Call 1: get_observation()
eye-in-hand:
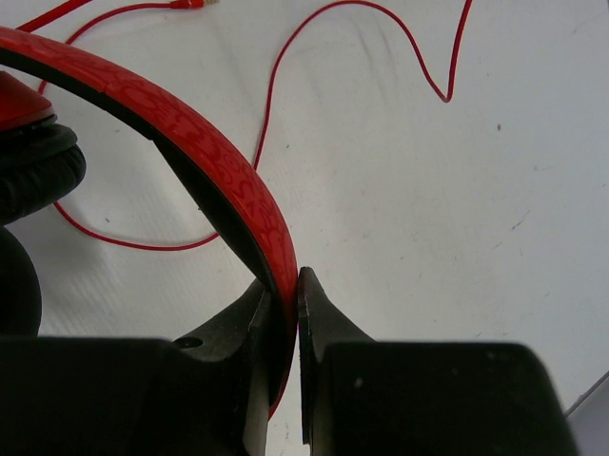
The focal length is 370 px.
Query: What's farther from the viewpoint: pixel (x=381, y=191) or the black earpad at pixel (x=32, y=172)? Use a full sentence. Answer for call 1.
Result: Of pixel (x=381, y=191) and the black earpad at pixel (x=32, y=172), the camera is farther from pixel (x=381, y=191).
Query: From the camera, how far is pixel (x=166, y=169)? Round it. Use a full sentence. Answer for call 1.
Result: The camera is separated from pixel (x=166, y=169) by 0.28 m.
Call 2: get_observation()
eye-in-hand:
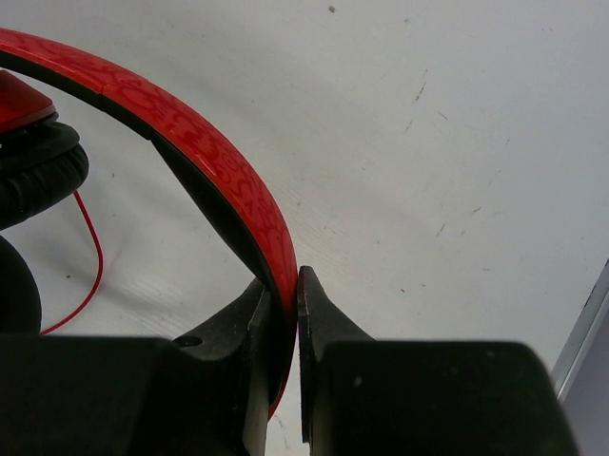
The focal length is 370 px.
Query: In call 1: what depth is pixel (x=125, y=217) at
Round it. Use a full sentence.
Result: Pixel (x=125, y=217) is at a depth of 0.27 m.
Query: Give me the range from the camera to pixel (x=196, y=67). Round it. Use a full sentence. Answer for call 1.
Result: Pixel (x=196, y=67) has a depth from the camera of 0.28 m.
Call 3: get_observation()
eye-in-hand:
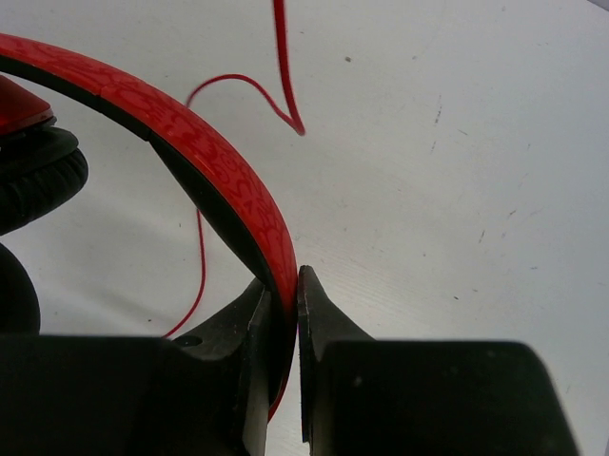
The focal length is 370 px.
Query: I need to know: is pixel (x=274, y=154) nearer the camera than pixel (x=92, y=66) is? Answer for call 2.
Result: No.
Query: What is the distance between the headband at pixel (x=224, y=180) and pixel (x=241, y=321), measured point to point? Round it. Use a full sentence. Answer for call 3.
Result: The segment joining the headband at pixel (x=224, y=180) and pixel (x=241, y=321) has a length of 0.04 m.
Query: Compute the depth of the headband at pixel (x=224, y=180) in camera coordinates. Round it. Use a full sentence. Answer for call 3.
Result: The headband at pixel (x=224, y=180) appears at a camera distance of 0.10 m.
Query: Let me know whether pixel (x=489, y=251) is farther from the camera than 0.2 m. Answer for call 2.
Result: Yes.
